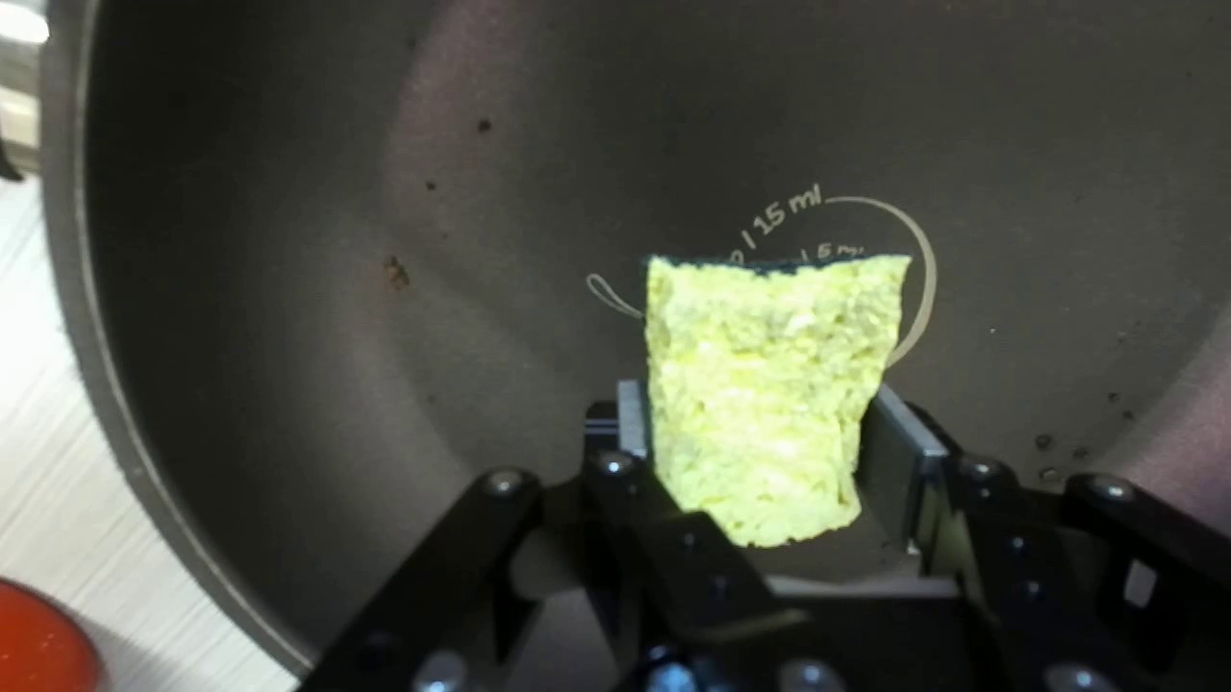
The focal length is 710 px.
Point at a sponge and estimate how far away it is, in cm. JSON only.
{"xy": [769, 365], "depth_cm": 14.2}
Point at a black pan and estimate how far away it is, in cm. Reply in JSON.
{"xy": [278, 317], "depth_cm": 17.6}
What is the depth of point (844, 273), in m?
0.139
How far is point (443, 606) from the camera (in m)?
0.092
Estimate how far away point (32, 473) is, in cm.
21.3
